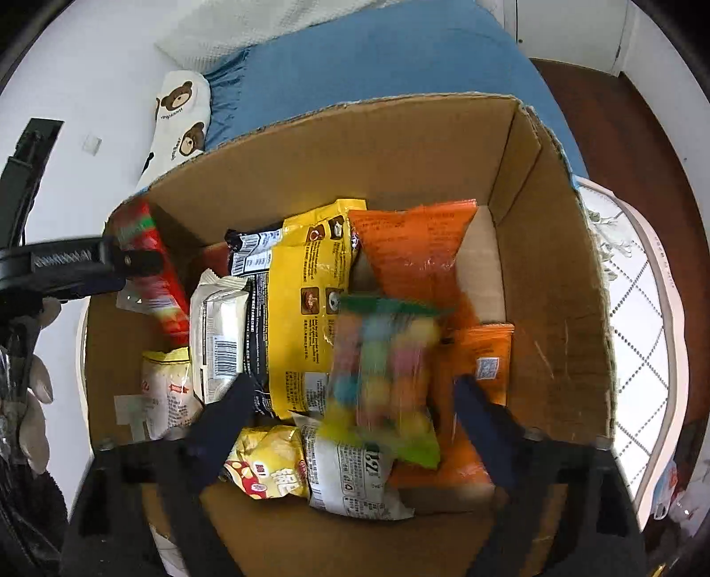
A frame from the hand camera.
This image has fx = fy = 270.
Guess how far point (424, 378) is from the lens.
Approx. 5.0 inches.
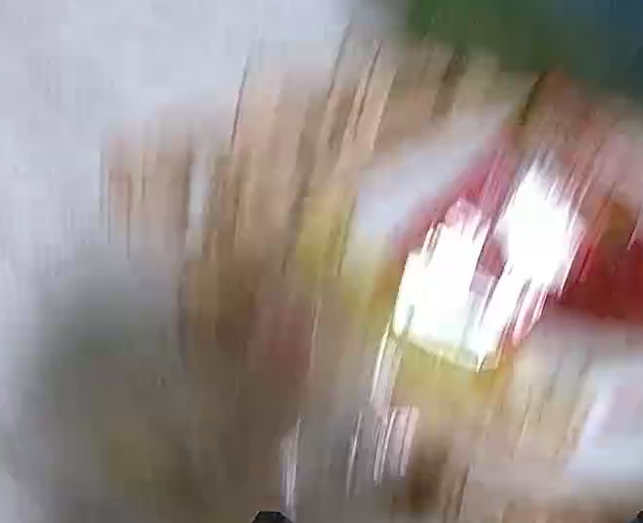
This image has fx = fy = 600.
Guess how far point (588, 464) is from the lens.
Approx. 7.9 inches.
